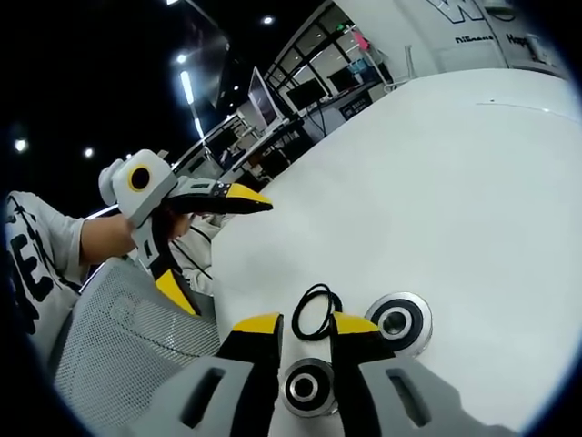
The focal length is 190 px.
From where the camera is, is the wheel @ (308,388) the more distant one compared to point (458,203)? Yes or no? -> No.
From where the camera is, is point (266,300) the more distant one compared to point (223,290)? Yes or no? -> No.
From where the camera is, is point (361,176) the more distant one compared to point (418,182)? Yes or no? -> Yes.
From where the camera is, is point (415,125) the more distant one compared to point (402,318)? Yes or no? -> Yes.
Measure how far the wheel @ (308,388) and point (458,203) are from each other. -> 18.2 cm.
What distance is there between point (266,300) and point (402,318)? -> 14.4 cm.
Estimate the real-world distance between point (415,125) and point (223,290). -> 44.1 cm.
